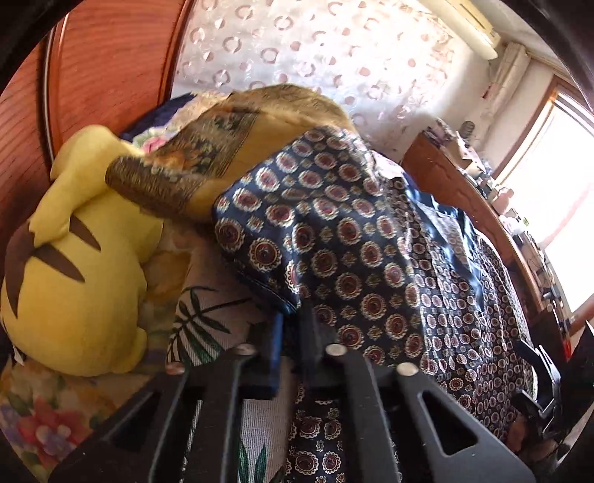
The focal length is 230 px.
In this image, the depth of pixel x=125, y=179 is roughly 9.8 cm.
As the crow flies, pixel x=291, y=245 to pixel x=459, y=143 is 199.3 cm.
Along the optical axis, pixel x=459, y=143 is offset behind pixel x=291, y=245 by 121.1 cm.
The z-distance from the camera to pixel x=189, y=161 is 13.7 cm.
